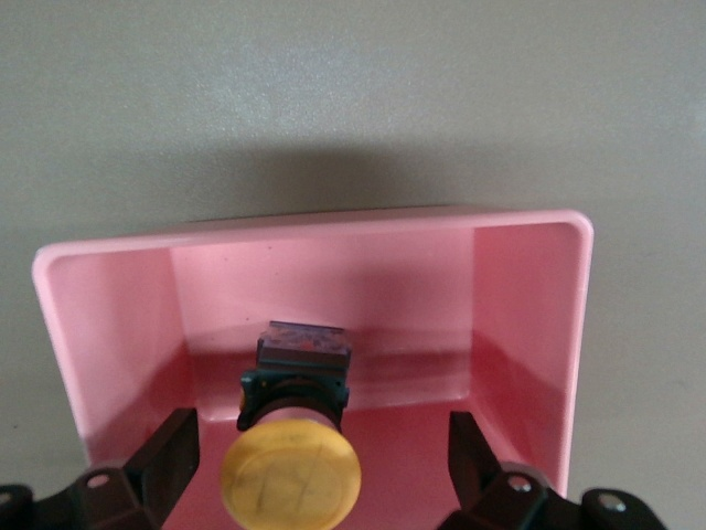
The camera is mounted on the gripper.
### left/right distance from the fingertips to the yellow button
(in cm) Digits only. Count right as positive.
-0.7

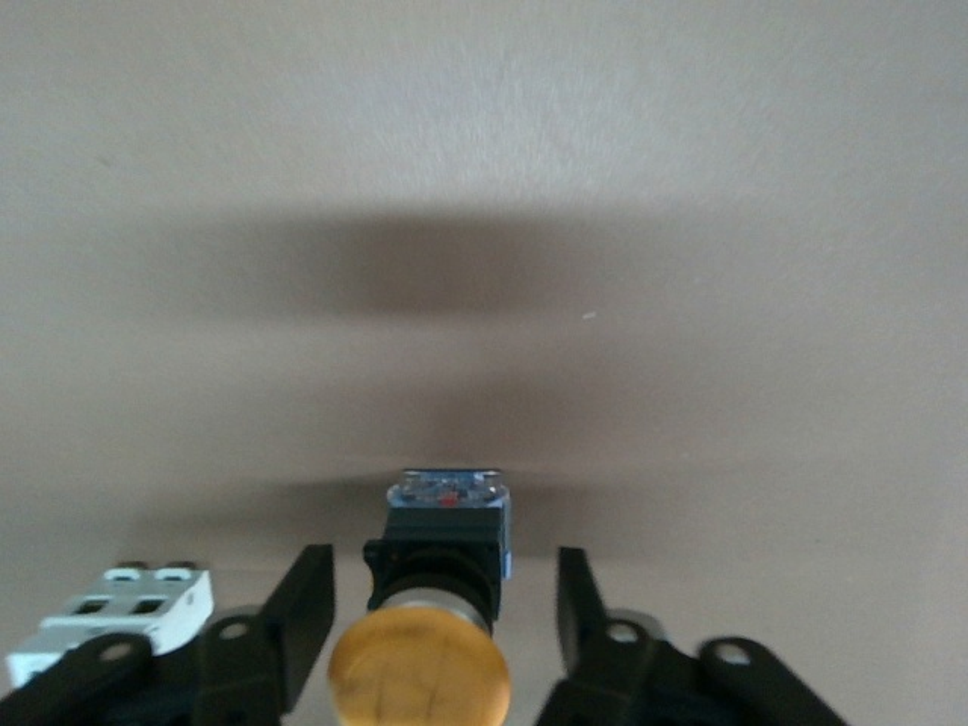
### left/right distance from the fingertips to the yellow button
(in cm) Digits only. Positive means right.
-0.5

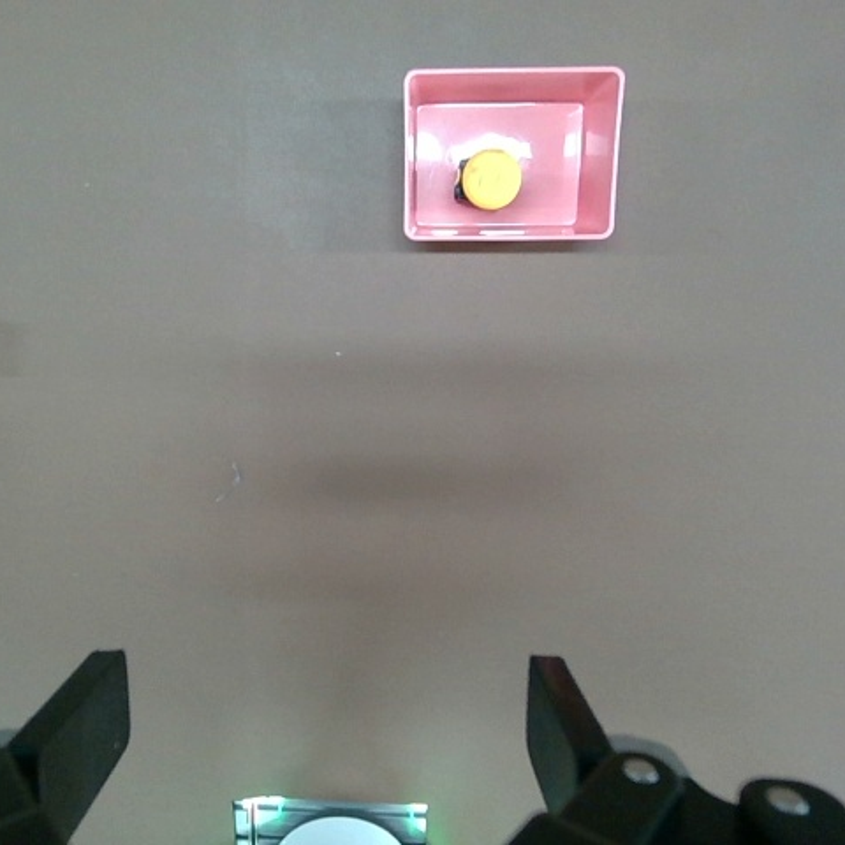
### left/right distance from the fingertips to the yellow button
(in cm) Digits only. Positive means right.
8.7

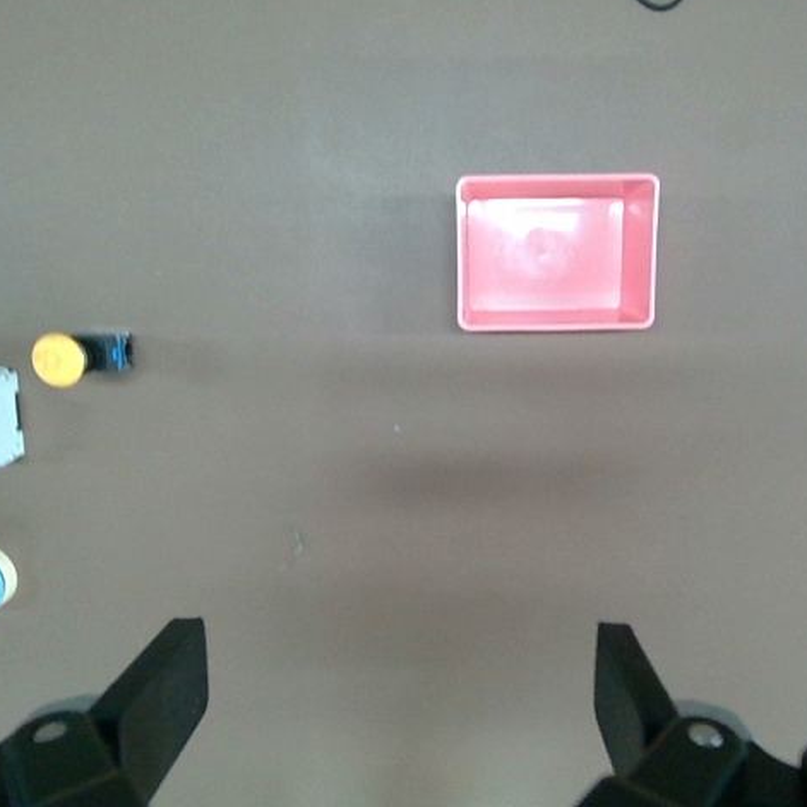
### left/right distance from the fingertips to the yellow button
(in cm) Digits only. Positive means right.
-27.5

